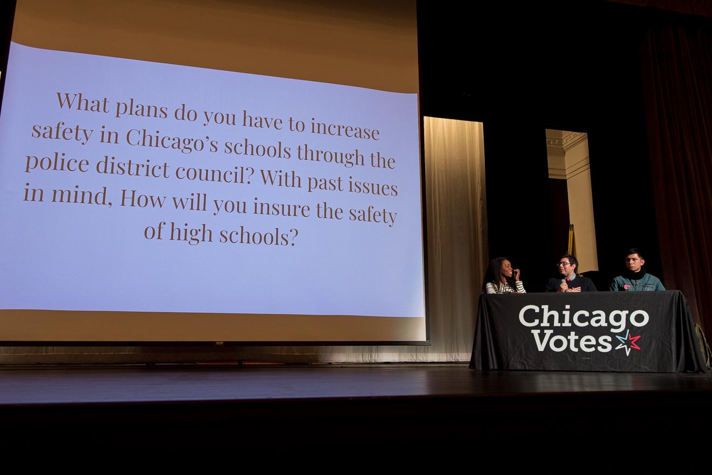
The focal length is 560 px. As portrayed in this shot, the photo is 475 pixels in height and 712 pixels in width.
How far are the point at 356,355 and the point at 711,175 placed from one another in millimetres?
3685

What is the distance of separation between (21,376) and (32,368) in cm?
158

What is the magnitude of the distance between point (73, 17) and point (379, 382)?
3554 millimetres

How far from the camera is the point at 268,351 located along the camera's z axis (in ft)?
16.6

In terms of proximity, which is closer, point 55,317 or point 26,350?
point 55,317

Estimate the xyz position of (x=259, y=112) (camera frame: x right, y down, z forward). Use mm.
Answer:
(-710, -919, 4149)

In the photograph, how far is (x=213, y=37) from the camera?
4.26 m

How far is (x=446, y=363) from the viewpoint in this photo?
5.56 meters

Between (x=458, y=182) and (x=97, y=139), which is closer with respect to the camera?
(x=97, y=139)

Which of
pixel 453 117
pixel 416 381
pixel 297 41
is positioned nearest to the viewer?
pixel 416 381

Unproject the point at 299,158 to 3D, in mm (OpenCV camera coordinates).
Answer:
(-411, -575, 4100)

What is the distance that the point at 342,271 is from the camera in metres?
4.11

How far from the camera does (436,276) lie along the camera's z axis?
19.7ft

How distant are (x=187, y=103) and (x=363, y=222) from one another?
152 cm

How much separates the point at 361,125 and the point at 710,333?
136 inches

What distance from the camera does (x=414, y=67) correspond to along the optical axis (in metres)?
4.67

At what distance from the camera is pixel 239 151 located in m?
4.02

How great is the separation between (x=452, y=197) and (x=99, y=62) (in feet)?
12.2

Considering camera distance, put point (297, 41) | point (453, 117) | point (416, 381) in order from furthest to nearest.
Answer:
1. point (453, 117)
2. point (297, 41)
3. point (416, 381)

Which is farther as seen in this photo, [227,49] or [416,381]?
[227,49]

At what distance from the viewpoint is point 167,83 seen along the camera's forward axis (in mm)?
4046

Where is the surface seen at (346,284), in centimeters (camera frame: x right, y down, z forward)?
(-7, 34, 412)

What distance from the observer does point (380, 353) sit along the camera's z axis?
5449 millimetres
